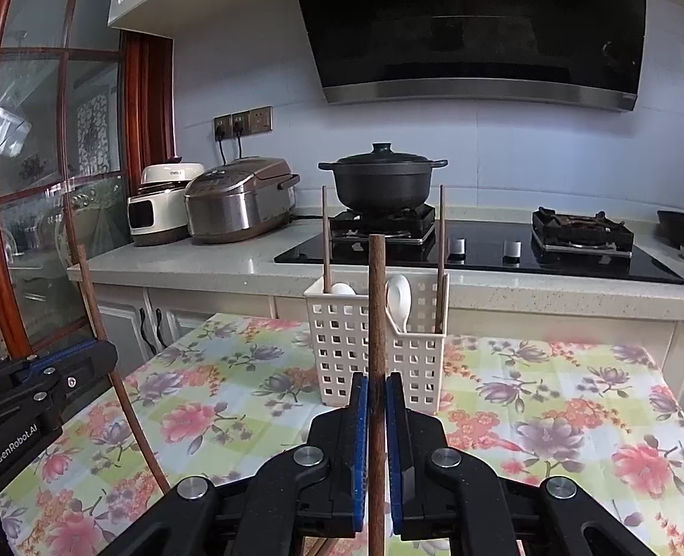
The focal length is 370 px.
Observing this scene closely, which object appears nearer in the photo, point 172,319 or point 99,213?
point 172,319

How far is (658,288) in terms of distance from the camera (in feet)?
1.449

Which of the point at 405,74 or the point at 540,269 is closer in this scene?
the point at 540,269

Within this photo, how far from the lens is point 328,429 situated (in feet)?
0.306

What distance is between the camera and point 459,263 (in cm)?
60.9

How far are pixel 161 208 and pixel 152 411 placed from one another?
764 mm

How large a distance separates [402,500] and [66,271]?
1.539 metres

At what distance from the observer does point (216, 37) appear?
1143mm

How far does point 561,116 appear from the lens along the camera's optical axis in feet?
2.816

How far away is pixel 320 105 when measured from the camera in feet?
3.633

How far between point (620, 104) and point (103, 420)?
4.281 ft

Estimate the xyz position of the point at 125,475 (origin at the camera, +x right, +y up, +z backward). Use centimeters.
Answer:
(-24.5, -21.1, -31.4)

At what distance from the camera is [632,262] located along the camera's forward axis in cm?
56.6

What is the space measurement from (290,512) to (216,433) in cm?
38.0

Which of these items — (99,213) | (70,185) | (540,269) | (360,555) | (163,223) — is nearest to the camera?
(360,555)

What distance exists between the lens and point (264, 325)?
66.7 centimetres

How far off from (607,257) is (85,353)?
817 mm

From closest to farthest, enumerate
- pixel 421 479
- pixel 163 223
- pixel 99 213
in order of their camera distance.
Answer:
pixel 421 479
pixel 163 223
pixel 99 213

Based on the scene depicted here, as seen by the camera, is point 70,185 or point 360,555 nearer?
point 360,555

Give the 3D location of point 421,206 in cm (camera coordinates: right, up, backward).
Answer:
(18.7, 17.2, -85.3)

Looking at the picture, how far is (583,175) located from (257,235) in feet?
3.144

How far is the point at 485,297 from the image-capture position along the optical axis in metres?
0.517

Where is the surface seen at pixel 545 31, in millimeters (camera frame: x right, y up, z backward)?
(478, 620, -655)
